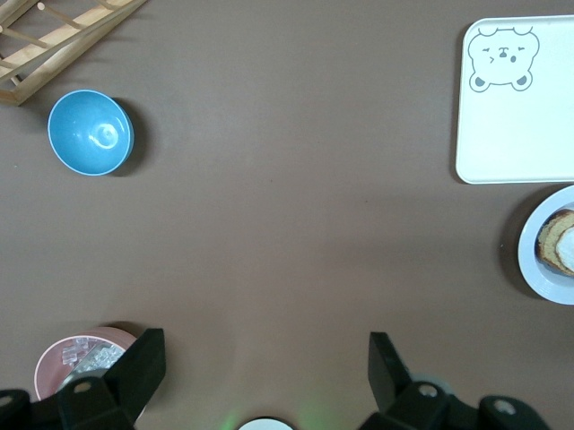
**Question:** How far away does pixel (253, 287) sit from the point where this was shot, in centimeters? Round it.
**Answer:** about 65 cm

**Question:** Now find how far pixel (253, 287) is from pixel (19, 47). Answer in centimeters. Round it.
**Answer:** about 57 cm

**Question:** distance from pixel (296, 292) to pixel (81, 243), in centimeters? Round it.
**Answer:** about 41 cm

